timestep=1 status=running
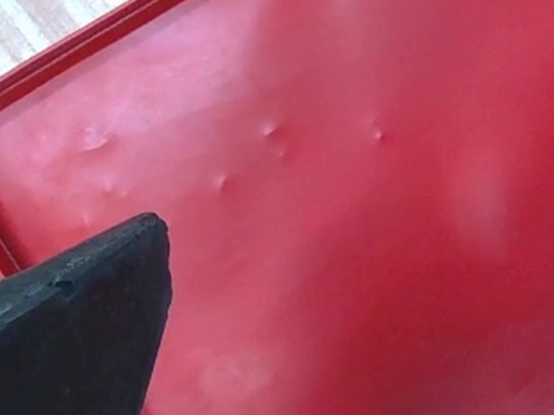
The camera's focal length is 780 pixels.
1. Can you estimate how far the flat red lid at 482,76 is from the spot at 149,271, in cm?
11.3
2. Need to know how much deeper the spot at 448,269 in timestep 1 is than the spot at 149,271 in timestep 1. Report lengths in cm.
7.1
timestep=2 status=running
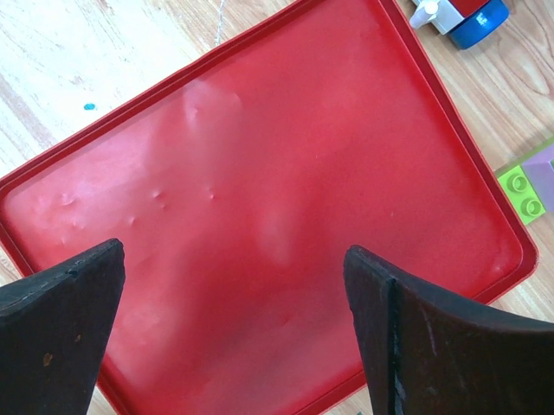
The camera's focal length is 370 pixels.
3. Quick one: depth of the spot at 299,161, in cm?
21.0
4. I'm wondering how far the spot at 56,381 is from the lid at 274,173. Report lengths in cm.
14.4
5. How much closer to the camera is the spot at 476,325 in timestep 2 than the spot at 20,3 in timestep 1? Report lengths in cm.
15.9
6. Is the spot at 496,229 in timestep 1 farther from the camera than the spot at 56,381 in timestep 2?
yes
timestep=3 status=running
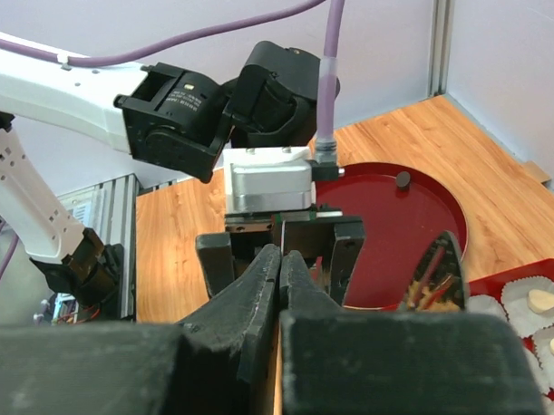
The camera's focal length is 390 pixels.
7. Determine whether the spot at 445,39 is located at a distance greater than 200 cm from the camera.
no
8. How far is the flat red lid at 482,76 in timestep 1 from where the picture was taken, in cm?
21.0
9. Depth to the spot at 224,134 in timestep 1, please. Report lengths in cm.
22.2
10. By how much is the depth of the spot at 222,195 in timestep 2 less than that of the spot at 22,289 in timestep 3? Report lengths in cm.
52.2
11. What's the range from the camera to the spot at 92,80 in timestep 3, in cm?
31.3
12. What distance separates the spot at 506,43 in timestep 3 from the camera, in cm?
64.2
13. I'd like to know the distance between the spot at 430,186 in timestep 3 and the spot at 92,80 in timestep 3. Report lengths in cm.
54.6
